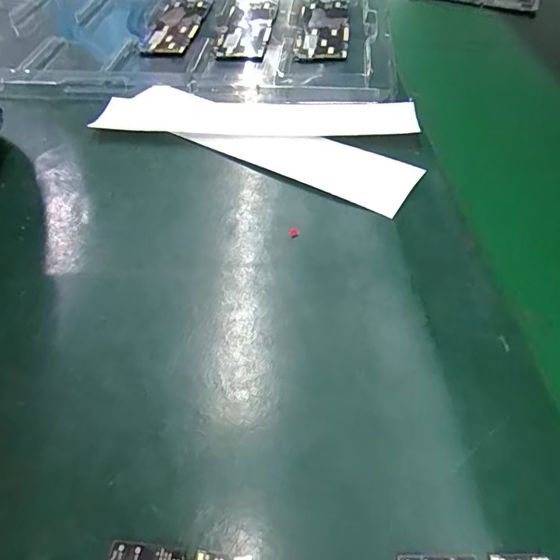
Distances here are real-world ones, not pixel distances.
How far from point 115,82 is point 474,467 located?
33.5 cm

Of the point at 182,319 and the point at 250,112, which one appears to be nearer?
the point at 182,319

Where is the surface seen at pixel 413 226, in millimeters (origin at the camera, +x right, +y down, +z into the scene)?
(71, -29, 236)

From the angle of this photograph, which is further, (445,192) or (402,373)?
(445,192)

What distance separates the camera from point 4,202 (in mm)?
259

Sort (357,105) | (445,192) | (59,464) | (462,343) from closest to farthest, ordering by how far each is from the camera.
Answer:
(59,464), (462,343), (445,192), (357,105)

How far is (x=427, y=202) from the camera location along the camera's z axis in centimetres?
24.5

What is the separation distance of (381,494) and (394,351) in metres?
0.06

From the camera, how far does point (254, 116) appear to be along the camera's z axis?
0.33 metres

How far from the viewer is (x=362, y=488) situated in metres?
0.16

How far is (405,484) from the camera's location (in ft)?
0.54

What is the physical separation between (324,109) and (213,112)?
8.4 centimetres

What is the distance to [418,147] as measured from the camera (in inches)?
10.75

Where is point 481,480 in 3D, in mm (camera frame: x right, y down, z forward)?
(71, 70, 162)

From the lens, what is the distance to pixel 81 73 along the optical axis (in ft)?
1.09

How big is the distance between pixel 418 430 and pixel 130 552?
108 millimetres

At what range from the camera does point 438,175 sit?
0.839ft

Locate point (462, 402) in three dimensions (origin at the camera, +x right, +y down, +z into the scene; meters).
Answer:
(0.072, 0.047, 0.179)

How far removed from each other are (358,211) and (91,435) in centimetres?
16.8

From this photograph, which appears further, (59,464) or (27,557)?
(59,464)

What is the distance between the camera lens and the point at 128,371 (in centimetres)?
19.2

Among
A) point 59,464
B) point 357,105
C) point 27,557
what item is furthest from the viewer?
point 357,105

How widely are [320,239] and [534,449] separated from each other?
0.423 feet
